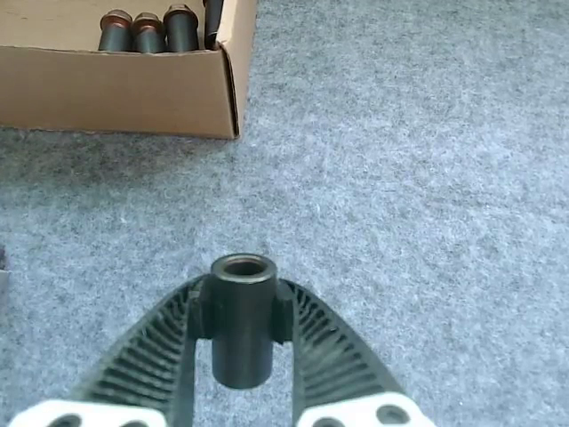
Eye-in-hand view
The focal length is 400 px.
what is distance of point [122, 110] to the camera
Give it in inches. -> 7.6 inches
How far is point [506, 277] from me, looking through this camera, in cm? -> 19.0 centimetres
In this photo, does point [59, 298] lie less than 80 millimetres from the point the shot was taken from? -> no
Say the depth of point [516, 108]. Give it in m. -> 0.224 metres
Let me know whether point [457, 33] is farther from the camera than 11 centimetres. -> yes
